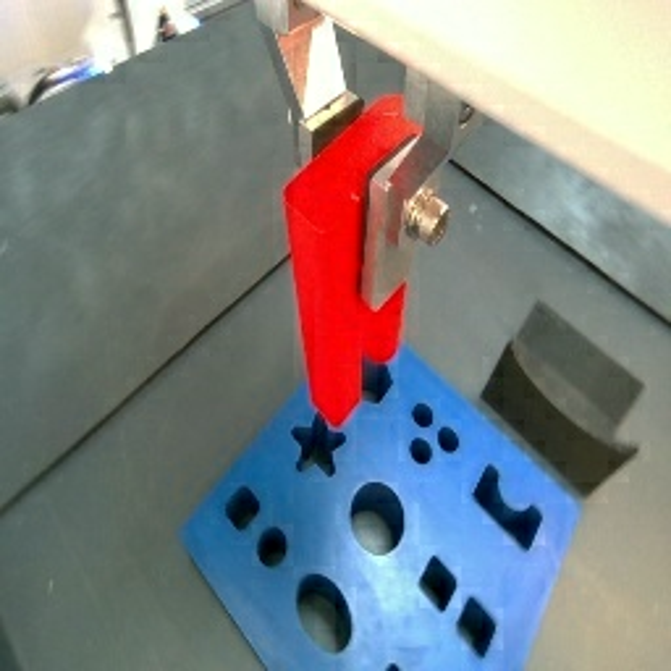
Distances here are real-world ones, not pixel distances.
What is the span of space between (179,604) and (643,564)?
405 millimetres

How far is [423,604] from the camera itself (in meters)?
0.295

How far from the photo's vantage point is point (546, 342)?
449 millimetres

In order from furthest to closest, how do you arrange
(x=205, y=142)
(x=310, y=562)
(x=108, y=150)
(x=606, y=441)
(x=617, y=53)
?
(x=205, y=142), (x=108, y=150), (x=606, y=441), (x=310, y=562), (x=617, y=53)

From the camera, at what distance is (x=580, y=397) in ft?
1.419

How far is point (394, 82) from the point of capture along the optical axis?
700 mm

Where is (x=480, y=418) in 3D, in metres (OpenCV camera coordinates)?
(0.137, 0.054, 0.367)

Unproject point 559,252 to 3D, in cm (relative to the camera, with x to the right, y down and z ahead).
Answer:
(30.9, -8.5, 54.3)

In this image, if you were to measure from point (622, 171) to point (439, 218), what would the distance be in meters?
0.054

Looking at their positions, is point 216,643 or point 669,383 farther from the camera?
point 669,383

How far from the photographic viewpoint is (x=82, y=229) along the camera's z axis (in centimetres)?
37.0

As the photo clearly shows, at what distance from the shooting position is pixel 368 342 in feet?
0.647

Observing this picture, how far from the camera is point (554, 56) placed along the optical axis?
0.064 meters

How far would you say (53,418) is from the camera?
0.369m

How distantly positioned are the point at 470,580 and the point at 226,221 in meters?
0.353

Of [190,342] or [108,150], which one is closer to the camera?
[108,150]

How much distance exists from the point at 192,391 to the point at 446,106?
14.65 inches
